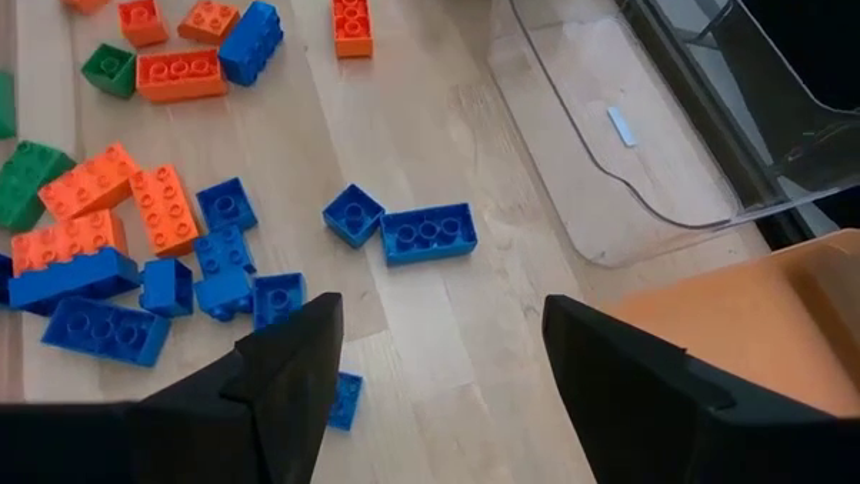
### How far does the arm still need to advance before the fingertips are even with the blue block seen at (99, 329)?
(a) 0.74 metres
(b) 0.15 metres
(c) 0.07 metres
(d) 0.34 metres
(b)

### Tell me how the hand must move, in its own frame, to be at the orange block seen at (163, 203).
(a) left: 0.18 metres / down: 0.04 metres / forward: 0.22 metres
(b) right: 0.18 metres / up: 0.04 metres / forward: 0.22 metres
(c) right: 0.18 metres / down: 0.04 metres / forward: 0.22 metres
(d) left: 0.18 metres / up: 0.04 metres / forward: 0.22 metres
(a)

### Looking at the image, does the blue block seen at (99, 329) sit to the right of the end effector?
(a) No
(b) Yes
(a)

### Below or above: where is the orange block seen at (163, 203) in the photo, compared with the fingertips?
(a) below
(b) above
(b)

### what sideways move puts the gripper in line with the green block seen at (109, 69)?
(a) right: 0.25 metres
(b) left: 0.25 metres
(b)

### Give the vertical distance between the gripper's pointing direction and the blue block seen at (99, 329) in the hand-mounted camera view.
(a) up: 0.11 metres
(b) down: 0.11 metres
(b)

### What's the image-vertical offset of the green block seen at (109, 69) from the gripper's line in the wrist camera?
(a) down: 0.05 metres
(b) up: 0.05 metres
(b)

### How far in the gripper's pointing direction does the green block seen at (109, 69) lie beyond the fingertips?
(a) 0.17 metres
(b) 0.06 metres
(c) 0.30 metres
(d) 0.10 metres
(c)

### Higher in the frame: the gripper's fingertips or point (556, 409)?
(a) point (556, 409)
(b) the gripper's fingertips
(b)

